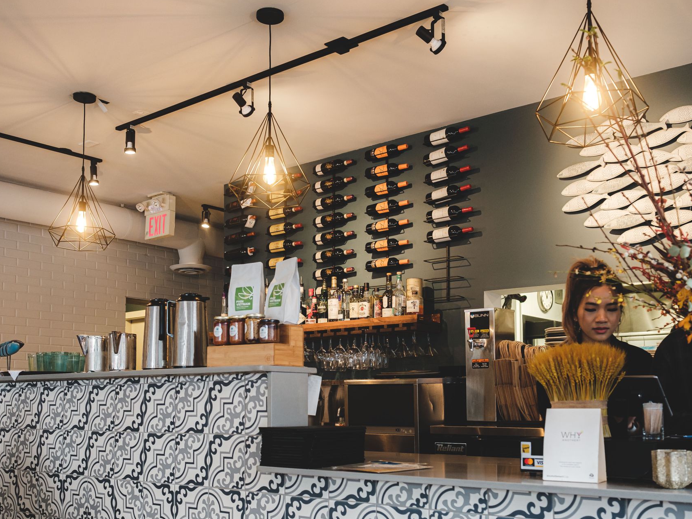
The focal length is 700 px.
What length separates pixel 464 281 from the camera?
501 cm

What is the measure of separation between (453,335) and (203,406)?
2.78 metres

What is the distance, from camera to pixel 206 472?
8.27 ft

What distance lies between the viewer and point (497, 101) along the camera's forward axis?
4803mm

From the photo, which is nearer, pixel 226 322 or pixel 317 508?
pixel 317 508

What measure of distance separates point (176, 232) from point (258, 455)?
17.7ft

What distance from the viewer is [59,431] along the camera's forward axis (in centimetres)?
308

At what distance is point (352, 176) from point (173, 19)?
7.55 feet

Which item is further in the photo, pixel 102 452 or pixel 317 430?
pixel 102 452

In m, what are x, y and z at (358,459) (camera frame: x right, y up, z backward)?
(0.04, -0.66, -2.32)

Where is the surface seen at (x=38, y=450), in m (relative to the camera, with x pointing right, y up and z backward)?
(-1.40, -0.87, -3.18)

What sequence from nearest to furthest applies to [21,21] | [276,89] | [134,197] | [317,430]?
[317,430] < [21,21] < [276,89] < [134,197]

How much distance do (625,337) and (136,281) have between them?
5036 mm

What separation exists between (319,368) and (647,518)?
13.9 ft

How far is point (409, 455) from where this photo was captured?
2823 millimetres

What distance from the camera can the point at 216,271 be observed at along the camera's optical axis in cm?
872

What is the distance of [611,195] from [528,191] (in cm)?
56

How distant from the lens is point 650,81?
4.41 m

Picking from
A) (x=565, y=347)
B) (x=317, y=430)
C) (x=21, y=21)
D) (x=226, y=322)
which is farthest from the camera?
(x=21, y=21)

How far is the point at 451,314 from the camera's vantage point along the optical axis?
5.05m

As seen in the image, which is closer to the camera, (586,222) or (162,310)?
(162,310)

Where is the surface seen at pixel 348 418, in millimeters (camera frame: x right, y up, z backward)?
(20, -1150, -5093)

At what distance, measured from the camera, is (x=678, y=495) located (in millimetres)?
1495
